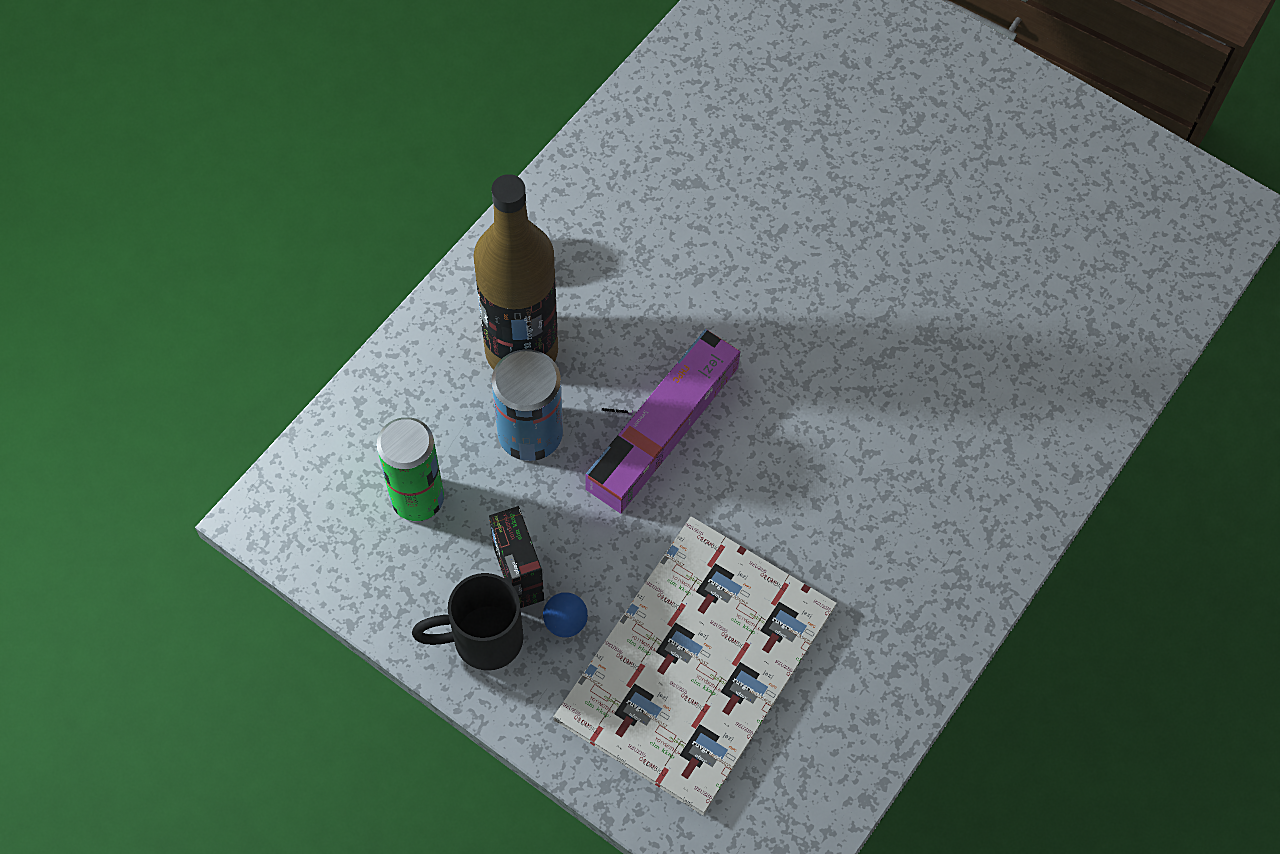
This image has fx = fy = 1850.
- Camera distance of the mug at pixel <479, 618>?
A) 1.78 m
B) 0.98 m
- A) 1.78 m
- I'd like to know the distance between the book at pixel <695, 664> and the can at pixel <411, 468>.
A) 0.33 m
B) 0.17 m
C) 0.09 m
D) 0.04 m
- A) 0.33 m
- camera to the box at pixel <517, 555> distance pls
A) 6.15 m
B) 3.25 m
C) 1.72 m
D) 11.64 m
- C) 1.72 m
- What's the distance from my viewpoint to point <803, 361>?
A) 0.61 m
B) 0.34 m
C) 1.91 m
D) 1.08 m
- C) 1.91 m
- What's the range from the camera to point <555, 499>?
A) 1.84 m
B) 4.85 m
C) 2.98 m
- A) 1.84 m
